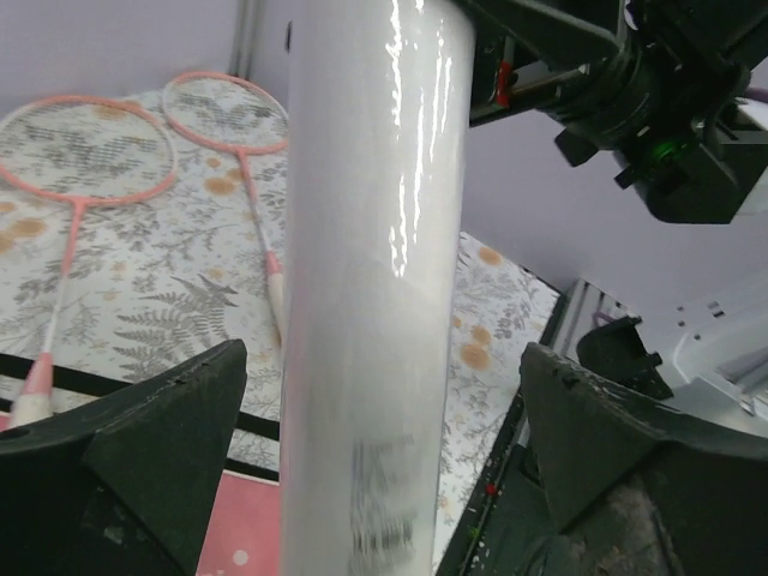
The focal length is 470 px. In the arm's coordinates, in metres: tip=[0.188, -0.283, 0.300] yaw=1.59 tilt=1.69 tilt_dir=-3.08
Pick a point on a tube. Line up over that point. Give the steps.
Tube: pixel (379, 66)
Where the gripper would land: (379, 353)
Gap right in the image ≈ -0.024 m
Gap up in the image ≈ 0.053 m
Image right, in the arm's axes = (cos(yaw), sin(yaw)) = (cos(1.59), sin(1.59)) = (-0.019, 1.000)
Image up, in the arm's axes = (-sin(yaw), cos(yaw)) = (-1.000, -0.019)
Move = gap right × image right + gap up × image up = -0.024 × (-0.019, 1.000) + 0.053 × (-1.000, -0.019) = (-0.053, -0.025) m
New position = tip + move = (0.188, -0.283) + (-0.053, -0.025) = (0.135, -0.308) m
Length of the move = √((-0.053)² + (-0.025)²) = 0.059 m
Lined up to begin with (within 0.02 m)? 0.059 ≥ 0.02, so no
